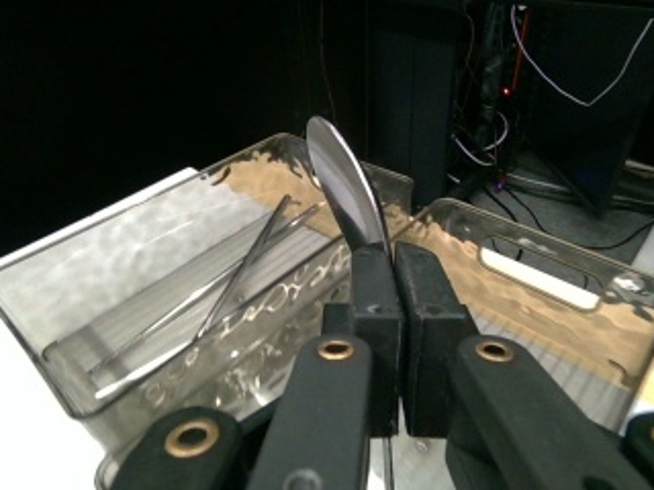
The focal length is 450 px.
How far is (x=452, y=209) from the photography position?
308 millimetres

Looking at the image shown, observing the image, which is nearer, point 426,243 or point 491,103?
point 426,243

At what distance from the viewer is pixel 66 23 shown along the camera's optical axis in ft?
3.06

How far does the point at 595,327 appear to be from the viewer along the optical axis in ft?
0.89

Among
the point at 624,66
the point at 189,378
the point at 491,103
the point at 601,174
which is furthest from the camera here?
the point at 491,103

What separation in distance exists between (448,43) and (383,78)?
215mm

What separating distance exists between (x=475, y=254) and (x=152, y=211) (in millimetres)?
250

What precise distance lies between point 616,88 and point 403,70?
55.5 centimetres

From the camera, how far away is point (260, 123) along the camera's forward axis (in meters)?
1.54

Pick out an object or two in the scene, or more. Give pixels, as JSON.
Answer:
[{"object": "metal spoon", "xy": [342, 192]}]

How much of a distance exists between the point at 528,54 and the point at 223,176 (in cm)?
141.1

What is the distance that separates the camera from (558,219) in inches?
57.79

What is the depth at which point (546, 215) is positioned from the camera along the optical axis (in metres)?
1.49

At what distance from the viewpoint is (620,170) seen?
3.863ft

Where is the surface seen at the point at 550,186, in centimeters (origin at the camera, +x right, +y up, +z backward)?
(80.7, 21.0, -156.4)

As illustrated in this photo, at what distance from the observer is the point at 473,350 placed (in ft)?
0.22

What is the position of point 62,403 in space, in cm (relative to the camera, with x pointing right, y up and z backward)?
(-12.1, -7.2, -20.6)

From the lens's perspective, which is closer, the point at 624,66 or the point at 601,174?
the point at 624,66
